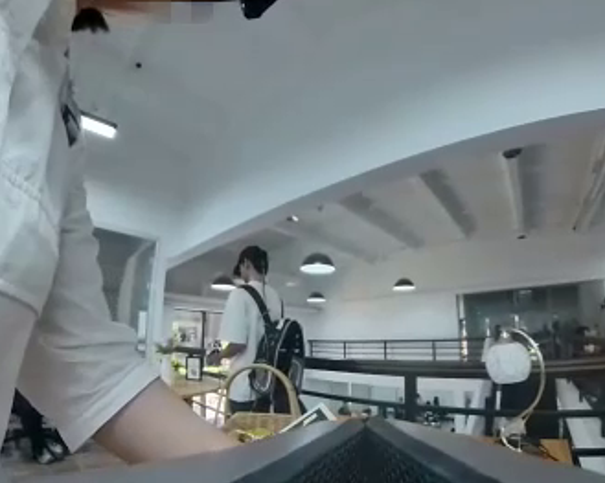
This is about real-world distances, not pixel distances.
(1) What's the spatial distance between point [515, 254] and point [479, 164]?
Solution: 2.77 m
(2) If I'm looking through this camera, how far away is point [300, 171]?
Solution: 2.24 m
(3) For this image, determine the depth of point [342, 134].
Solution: 2.02 m
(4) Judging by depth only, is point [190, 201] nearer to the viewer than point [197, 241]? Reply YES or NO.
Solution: NO
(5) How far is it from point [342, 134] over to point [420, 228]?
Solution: 4.53 m
